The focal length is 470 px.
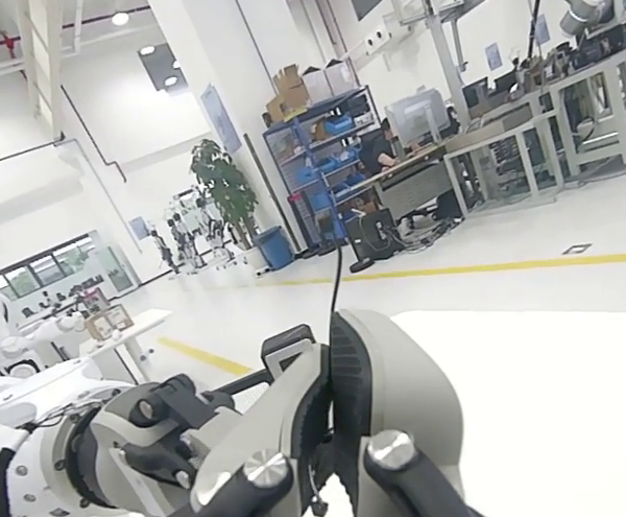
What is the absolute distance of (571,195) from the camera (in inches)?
135.88

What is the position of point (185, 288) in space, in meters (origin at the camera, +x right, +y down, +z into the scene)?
(-1.600, 0.453, 5.970)

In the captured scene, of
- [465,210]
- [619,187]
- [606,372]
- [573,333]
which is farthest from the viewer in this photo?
[465,210]

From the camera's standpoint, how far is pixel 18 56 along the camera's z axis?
6.907 meters

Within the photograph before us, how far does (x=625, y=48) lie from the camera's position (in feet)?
10.926

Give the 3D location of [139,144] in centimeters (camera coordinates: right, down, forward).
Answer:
(-234.7, -144.9, 678.7)

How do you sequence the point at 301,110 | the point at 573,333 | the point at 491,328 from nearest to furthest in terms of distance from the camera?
the point at 573,333, the point at 491,328, the point at 301,110

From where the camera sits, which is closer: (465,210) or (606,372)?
(606,372)

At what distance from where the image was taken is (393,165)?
419.3cm

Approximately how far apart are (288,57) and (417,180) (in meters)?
1.782

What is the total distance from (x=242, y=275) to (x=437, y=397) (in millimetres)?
5570

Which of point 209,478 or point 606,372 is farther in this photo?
point 606,372

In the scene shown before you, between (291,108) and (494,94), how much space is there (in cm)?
179.2

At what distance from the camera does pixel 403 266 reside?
3.729 metres

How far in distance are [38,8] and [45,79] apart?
0.862m

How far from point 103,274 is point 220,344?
3302 mm

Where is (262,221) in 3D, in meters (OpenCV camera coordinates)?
(-0.533, -0.327, 5.227)

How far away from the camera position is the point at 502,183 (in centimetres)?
406.0

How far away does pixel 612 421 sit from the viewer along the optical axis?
1.282 feet

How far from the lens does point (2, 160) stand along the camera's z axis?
21.259 feet

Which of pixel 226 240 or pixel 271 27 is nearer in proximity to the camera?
pixel 271 27

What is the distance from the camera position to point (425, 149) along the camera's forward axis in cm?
403.9

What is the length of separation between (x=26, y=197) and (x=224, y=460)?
7.433m
